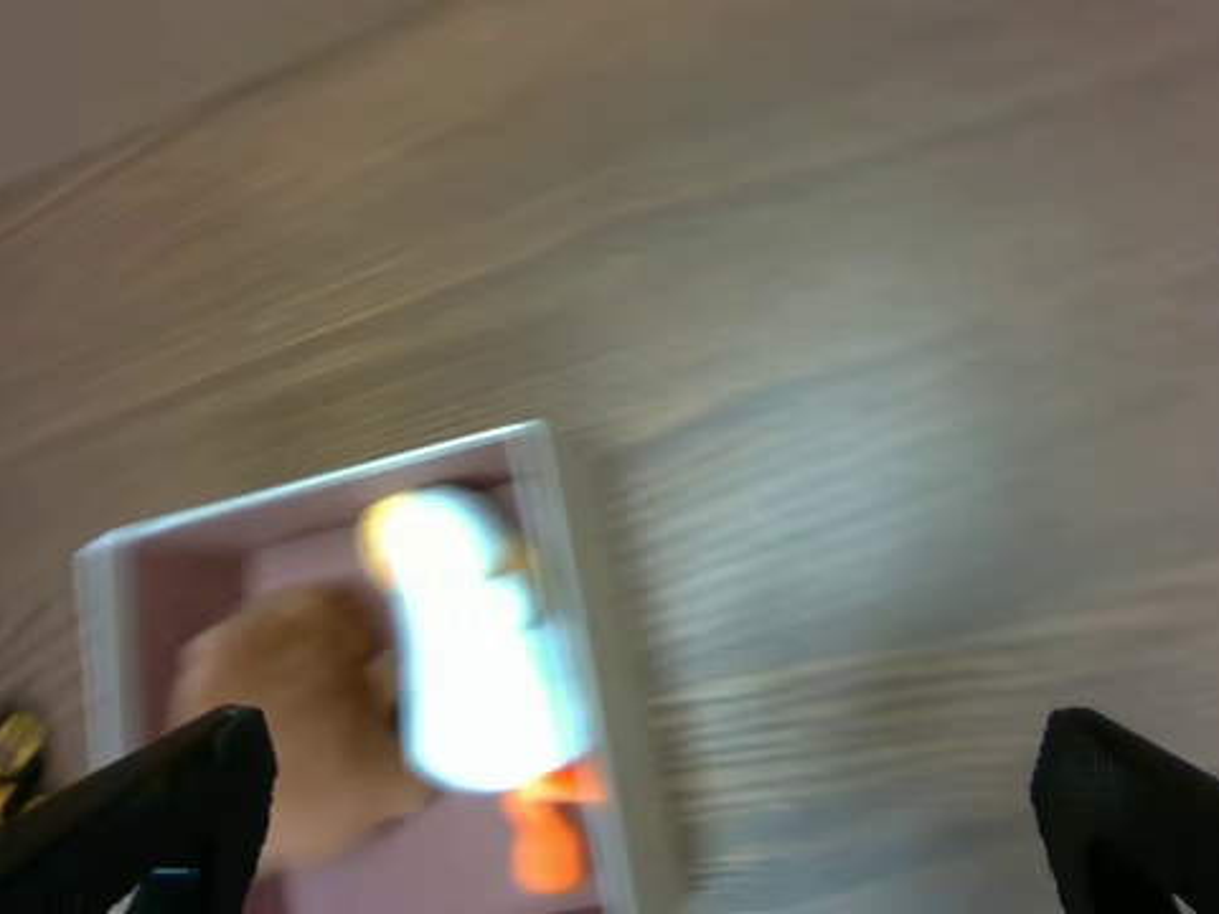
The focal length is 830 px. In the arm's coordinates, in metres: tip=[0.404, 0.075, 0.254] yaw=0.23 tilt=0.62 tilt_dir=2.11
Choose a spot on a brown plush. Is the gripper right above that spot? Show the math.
Brown plush: pixel (288, 658)
Spot straight below the gripper: (775, 630)
Offset right in the picture ≈ -0.188 m
Offset up in the picture ≈ -0.012 m
Picture right, in the arm's axes = (cos(yaw), sin(yaw)) = (cos(0.23), sin(0.23)) = (0.974, 0.228)
Picture up, in the arm's axes = (-sin(yaw), cos(yaw)) = (-0.228, 0.974)
Move = offset right * picture right + offset up * picture up = -0.188 * (0.974, 0.228) + (-0.012) * (-0.228, 0.974) = (-0.180, -0.055) m
Target = tip + move = (0.404, 0.075) + (-0.180, -0.055) = (0.224, 0.020) m
Length of the move = sqrt((-0.180)^2 + (-0.055)^2) = 0.188 m
Lined up (within 0.02 m)? 0.188 >= 0.02, so no
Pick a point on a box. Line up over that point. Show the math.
Box: pixel (171, 569)
Spot straight below the gripper: (775, 630)
Offset right in the picture ≈ -0.257 m
Offset up in the picture ≈ 0.023 m
Picture right, in the arm's axes = (cos(yaw), sin(yaw)) = (cos(0.23), sin(0.23)) = (0.974, 0.228)
Picture up, in the arm's axes = (-sin(yaw), cos(yaw)) = (-0.228, 0.974)
Move = offset right * picture right + offset up * picture up = -0.257 * (0.974, 0.228) + 0.023 * (-0.228, 0.974) = (-0.256, -0.036) m
Target = tip + move = (0.404, 0.075) + (-0.256, -0.036) = (0.148, 0.039) m
Length of the move = sqrt((-0.256)^2 + (-0.036)^2) = 0.259 m
Lined up to begin with (within 0.02 m)? 0.259 >= 0.02, so no
